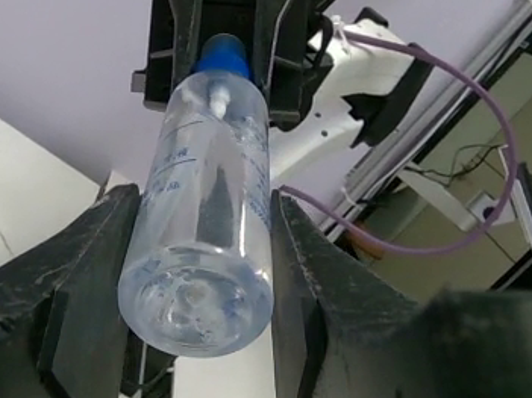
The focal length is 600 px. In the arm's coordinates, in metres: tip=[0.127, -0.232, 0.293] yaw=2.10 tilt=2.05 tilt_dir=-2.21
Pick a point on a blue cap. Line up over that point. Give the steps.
Blue cap: pixel (222, 50)
Going straight down, the gripper lands at: (200, 205)
Error right in the picture ~ -0.014 m, ignoring height (the point only appears right of the landing spot because of the viewpoint)
Error up in the picture ~ 0.094 m
Picture right, in the arm's axes = (cos(yaw), sin(yaw)) = (cos(2.10), sin(2.10)) = (-0.505, 0.863)
Picture up, in the arm's axes = (-sin(yaw), cos(yaw)) = (-0.863, -0.505)
Move = error right * picture right + error up * picture up = -0.014 * (-0.505, 0.863) + 0.094 * (-0.863, -0.505) = (-0.074, -0.060) m
New position = tip + move = (0.127, -0.232) + (-0.074, -0.060) = (0.053, -0.292) m
Distance to move = sqrt((-0.074)**2 + (-0.060)**2) = 0.095 m
Lined up to begin with (within 0.02 m)? 0.095 >= 0.02, so no
